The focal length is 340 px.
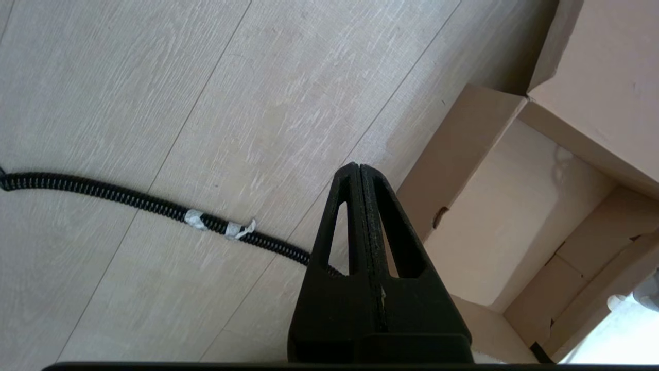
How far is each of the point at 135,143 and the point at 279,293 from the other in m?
0.315

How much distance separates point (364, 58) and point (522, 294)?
0.506m

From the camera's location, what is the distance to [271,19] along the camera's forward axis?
39.6cm

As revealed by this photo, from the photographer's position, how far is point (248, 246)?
1.687 ft

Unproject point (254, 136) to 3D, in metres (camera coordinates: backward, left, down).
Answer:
(-0.450, 0.098, -0.072)

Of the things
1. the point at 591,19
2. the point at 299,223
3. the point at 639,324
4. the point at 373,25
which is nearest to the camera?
the point at 591,19

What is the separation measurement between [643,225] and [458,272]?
26.7cm

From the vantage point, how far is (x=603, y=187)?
53.0 centimetres

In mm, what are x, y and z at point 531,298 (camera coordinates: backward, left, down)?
(-584, -364, 194)

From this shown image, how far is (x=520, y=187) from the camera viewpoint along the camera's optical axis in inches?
20.28

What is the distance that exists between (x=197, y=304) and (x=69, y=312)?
204 mm

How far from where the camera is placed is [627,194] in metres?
0.511

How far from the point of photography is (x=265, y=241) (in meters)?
0.495

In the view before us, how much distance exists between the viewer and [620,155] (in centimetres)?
37.6

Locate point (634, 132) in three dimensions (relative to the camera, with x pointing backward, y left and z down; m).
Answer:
(-0.369, -0.348, -0.065)

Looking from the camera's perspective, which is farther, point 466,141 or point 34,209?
point 34,209

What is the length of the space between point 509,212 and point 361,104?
0.994ft

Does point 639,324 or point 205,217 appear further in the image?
point 639,324

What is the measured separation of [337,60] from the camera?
1.379 ft

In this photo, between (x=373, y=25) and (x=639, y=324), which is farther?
(x=639, y=324)

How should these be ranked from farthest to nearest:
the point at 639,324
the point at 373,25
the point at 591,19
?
the point at 639,324
the point at 373,25
the point at 591,19

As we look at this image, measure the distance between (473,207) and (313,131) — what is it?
0.916ft

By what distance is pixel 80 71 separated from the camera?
399 mm
